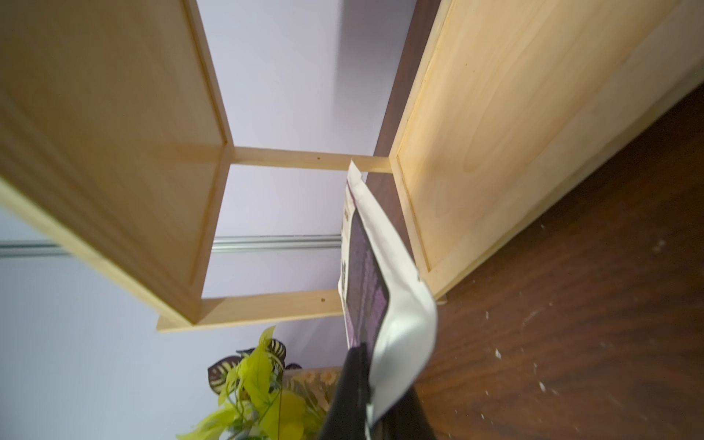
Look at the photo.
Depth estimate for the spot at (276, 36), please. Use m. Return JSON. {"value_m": 0.350}
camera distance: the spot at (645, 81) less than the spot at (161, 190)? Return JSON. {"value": true}
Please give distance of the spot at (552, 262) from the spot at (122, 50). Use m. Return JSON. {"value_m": 0.232}
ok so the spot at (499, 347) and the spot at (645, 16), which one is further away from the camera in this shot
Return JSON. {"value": "spot at (499, 347)"}
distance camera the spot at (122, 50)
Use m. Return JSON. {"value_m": 0.109}
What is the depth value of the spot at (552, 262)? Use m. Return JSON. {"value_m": 0.136}
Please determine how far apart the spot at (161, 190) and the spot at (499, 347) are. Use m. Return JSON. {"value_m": 0.233}
